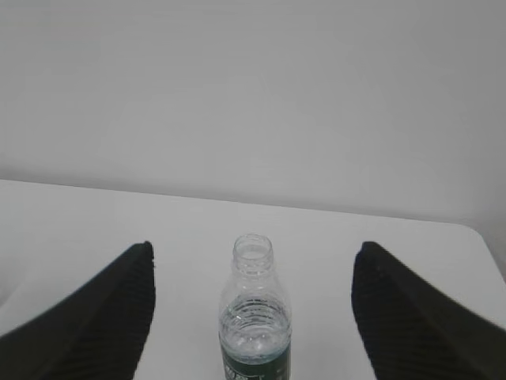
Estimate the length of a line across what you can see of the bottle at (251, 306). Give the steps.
Real size ~ 5.8 cm
Endpoints: (220, 306), (289, 306)
Apparent size = 289 - 220 = 69 px
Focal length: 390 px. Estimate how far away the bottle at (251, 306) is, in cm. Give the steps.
Depth = focal length * real size / apparent size = 390 * 5.8 / 69 = 32.8 cm
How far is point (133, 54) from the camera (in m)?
0.507
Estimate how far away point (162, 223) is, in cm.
57.0
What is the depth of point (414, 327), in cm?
8.0
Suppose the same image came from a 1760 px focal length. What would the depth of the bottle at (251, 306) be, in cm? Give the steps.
Depth = focal length * real size / apparent size = 1760 * 5.8 / 69 = 147.9 cm
